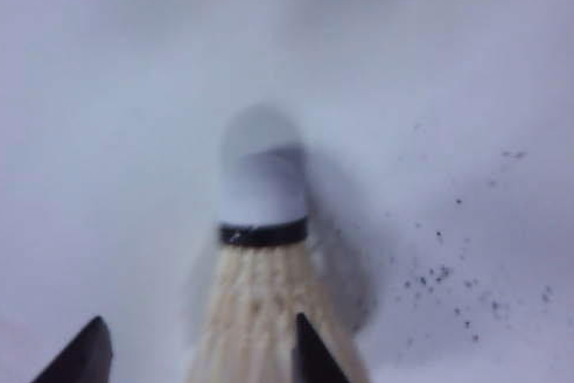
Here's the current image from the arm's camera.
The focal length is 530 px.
Q: Is 5 cm more than the distance from the fingertips to the badminton ball located at (254, 197)? Reply YES or NO.
A: NO.
